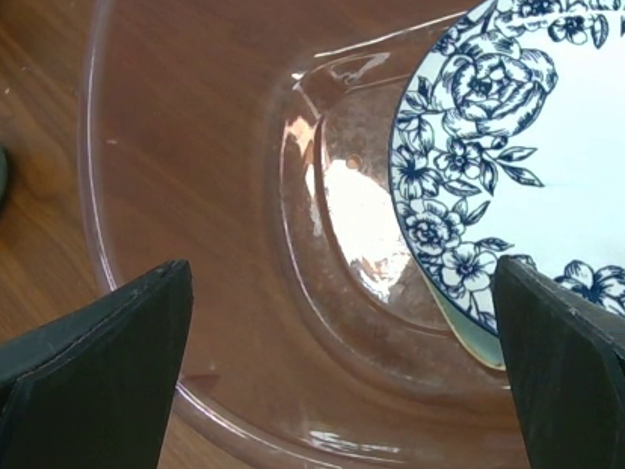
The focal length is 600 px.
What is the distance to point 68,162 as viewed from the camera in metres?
0.509

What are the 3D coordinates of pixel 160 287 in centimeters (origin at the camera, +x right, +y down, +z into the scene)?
(-3.2, 1.1, 12.9)

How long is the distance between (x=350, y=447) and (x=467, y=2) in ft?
1.028

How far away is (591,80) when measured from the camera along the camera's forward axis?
29.8 cm

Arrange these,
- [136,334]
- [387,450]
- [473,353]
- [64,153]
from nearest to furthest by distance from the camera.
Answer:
[136,334] → [473,353] → [387,450] → [64,153]

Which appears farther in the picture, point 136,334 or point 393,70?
point 393,70

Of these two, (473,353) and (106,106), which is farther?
(473,353)

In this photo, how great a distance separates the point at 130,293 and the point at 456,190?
221 mm

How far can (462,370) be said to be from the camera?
1.147 ft

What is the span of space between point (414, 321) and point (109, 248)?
18.8cm

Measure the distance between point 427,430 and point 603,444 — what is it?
27.7cm

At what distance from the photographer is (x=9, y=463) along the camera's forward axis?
7.4 centimetres

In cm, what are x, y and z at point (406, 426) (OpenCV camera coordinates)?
(5.6, 11.2, 35.3)

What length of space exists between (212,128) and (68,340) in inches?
15.14

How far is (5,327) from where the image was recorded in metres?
0.483

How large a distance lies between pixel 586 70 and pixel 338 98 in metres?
0.181

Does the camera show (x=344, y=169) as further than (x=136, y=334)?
Yes

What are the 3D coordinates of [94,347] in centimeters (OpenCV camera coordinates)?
(-3.4, 1.8, 9.7)

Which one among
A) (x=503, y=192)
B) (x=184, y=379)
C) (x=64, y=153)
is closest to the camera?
(x=184, y=379)

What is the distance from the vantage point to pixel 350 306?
385 millimetres

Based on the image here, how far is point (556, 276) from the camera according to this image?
0.277 metres

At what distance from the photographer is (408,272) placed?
0.377m

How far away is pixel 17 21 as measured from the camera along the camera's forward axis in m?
0.589
